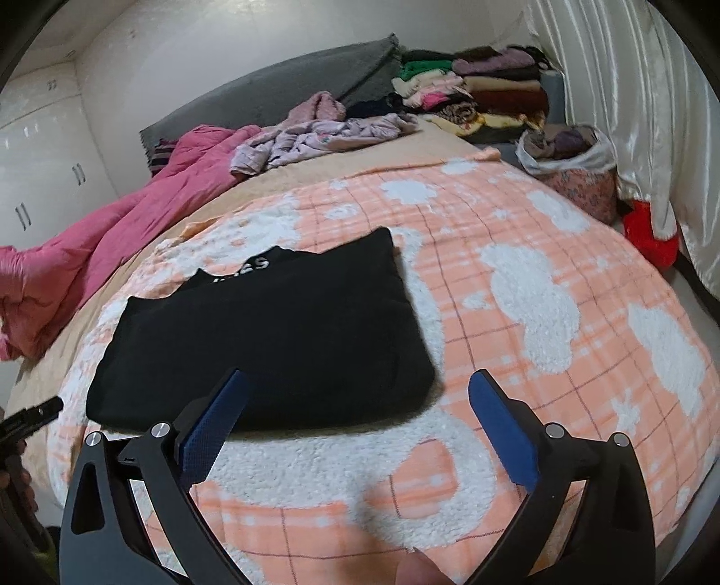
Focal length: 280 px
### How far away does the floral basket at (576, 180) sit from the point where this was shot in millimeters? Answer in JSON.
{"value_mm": 902}

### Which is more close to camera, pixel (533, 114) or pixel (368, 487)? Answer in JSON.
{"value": "pixel (368, 487)"}

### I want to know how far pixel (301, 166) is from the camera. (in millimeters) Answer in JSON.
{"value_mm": 832}

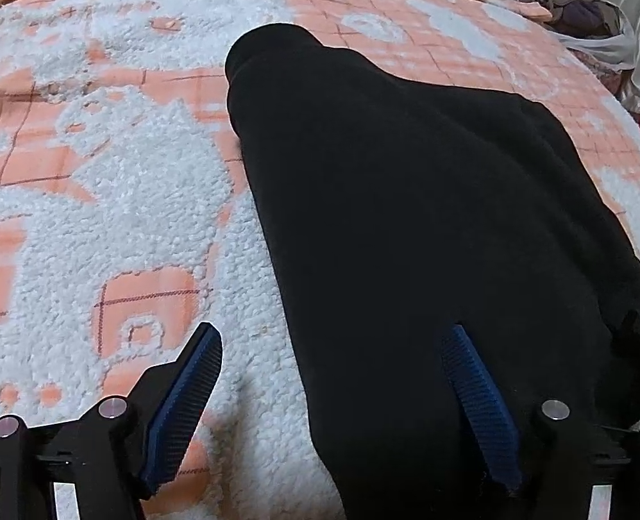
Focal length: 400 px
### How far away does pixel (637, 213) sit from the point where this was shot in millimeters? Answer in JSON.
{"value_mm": 270}

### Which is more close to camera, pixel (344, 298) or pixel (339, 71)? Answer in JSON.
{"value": "pixel (344, 298)"}

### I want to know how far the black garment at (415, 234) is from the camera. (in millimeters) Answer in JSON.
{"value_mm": 145}

